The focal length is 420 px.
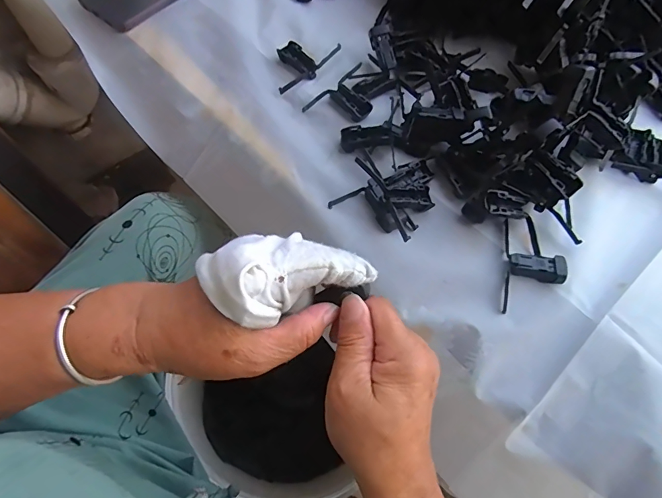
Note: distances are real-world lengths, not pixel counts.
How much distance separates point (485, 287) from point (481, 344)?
0.050 m

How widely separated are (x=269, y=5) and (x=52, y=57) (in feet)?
1.254

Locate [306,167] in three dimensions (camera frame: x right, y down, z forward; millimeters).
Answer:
(-22, -74, 380)

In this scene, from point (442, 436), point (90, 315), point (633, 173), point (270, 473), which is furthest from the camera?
point (270, 473)

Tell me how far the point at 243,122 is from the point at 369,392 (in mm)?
284

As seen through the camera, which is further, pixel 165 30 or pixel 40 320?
pixel 165 30

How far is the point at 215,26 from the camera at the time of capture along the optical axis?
0.453 m

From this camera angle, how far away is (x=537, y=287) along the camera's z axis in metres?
0.336

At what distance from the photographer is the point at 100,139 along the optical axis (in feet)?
2.706

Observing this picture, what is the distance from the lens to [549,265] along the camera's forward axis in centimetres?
33.3

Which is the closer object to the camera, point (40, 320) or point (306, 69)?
point (40, 320)

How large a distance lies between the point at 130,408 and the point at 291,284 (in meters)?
0.287

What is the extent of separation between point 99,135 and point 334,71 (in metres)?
0.587

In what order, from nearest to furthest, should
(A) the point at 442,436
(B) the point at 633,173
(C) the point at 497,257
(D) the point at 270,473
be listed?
(A) the point at 442,436
(C) the point at 497,257
(B) the point at 633,173
(D) the point at 270,473

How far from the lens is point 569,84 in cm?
33.6

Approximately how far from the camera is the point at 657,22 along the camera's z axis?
0.407 metres

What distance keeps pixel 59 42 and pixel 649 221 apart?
78.3cm

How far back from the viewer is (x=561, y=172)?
1.114ft

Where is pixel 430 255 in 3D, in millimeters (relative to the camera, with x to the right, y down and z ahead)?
(85, 5, 349)

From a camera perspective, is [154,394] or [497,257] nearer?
[497,257]

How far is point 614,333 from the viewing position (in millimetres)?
310

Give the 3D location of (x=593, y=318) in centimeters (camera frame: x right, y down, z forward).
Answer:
(21.0, 5.5, 32.6)

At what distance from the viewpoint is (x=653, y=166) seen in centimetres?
37.4
